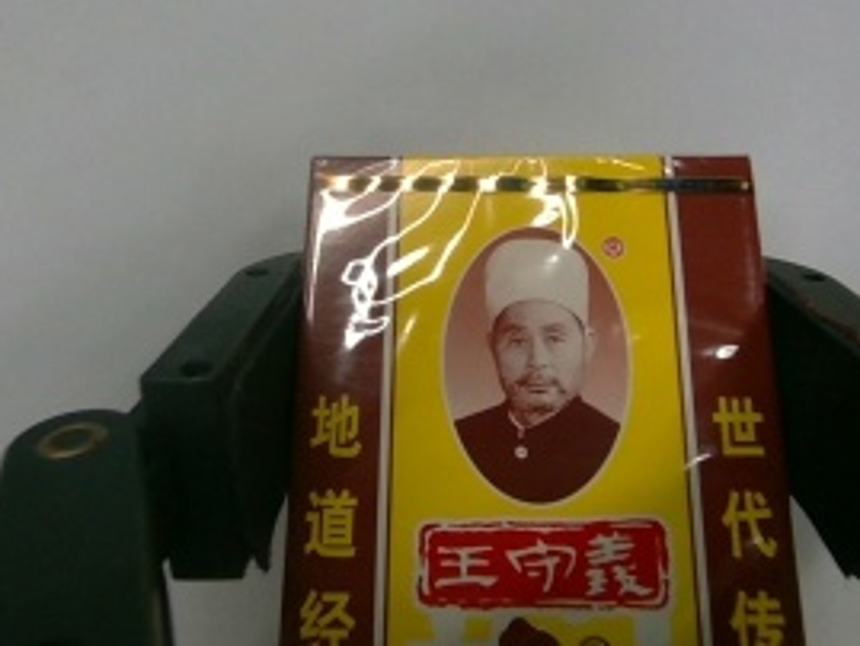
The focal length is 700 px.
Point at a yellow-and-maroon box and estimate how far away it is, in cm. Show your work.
Pixel: (538, 500)
Edges: (298, 401), (775, 401)
Size in the image = 775 - 298 = 477 px
True size ≈ 5.4 cm
Depth = focal length · true size / size in the image = 700 · 5.4 / 477 = 7.9 cm
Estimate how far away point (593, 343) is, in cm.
8.4
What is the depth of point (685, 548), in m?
0.08
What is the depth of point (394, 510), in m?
0.08
